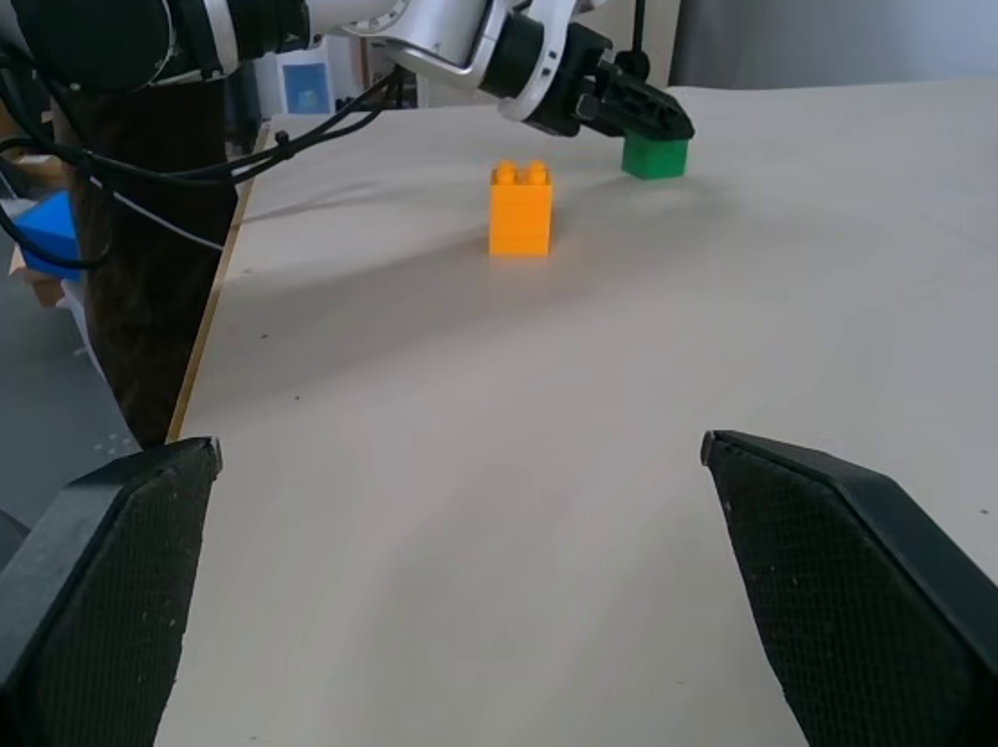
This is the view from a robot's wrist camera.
* **the orange cube at (x=521, y=193) span across:** 1.2 inches
* **the orange cube at (x=521, y=193) tip-to-tip length:** 1.7 inches
* **nearest pick (the orange cube at (x=521, y=193), the green cube at (x=649, y=159)):** the orange cube
